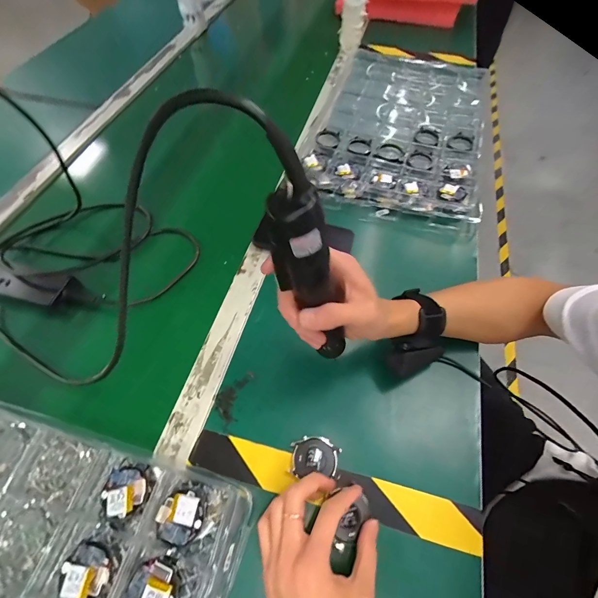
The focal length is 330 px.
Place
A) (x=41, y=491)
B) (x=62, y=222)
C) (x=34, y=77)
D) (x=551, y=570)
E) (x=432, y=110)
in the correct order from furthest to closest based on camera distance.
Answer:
1. (x=34, y=77)
2. (x=432, y=110)
3. (x=62, y=222)
4. (x=551, y=570)
5. (x=41, y=491)

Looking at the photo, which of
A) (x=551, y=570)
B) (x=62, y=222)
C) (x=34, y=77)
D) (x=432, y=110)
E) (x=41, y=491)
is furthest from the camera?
(x=34, y=77)

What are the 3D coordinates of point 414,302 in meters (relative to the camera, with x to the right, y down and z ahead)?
(0.123, 0.004, 0.351)

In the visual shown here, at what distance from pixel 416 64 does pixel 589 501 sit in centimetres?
83.5

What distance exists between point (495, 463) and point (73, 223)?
30.89 inches

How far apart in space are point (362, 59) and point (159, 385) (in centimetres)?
83.3

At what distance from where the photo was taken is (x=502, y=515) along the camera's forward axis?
0.415 metres

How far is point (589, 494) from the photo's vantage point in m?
0.397

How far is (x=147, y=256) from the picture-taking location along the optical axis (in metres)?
0.573

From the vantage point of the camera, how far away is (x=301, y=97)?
867mm

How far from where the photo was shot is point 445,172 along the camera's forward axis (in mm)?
555

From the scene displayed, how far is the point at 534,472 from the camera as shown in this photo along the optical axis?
445 mm

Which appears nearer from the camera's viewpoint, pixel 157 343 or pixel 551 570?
pixel 551 570

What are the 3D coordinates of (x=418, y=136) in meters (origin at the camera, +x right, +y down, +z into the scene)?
(0.219, -0.298, 0.602)

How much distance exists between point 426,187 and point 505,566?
529 mm

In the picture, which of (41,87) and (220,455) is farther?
(41,87)

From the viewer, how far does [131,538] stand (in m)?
0.293

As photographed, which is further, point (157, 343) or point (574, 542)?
point (157, 343)

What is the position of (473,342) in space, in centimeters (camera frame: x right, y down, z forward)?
(21.9, 5.5, 41.2)

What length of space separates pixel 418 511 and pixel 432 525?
0.64 inches

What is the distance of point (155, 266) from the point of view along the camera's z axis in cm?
58.5

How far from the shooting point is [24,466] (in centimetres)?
32.4

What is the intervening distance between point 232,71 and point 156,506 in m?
1.109
